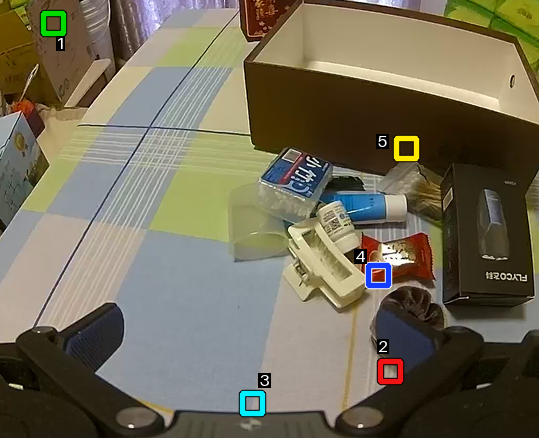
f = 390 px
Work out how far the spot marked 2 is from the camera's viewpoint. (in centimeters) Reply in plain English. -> It's roughly 28.2 centimeters from the lens.
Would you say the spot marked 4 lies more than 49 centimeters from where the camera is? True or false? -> false
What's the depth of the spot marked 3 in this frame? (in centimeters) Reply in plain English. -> About 27.1 centimeters.
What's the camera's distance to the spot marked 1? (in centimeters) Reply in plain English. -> 104.5 centimeters, roughly.
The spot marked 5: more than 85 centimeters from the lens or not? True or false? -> false
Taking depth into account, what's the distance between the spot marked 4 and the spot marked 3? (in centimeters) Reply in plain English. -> It comes to 15.3 centimeters.
